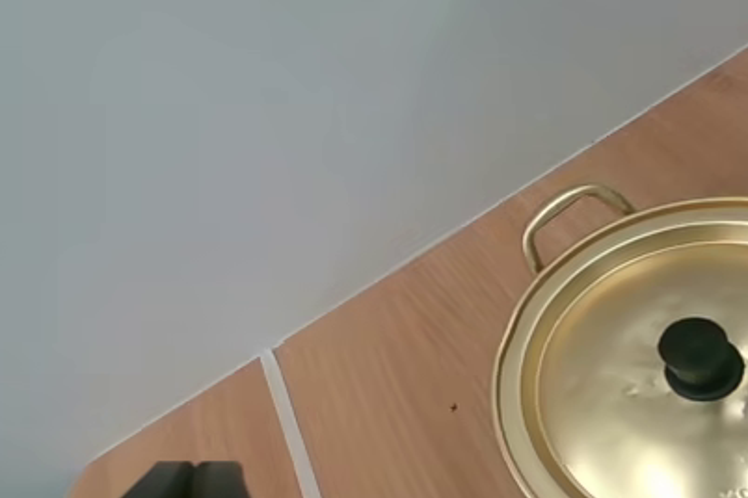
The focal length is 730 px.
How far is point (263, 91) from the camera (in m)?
0.384
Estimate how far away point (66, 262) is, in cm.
43.4
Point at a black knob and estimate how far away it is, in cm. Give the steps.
Pixel: (704, 366)
Endpoints: (673, 322), (723, 397)
Span in the image = sqrt((723 - 673)^2 + (397 - 322)^2) = 90 px
True span: about 3.5 cm
Depth = focal length * true span / span in the image = 730 * 3.5 / 90 = 28.4 cm
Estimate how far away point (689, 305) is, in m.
0.307
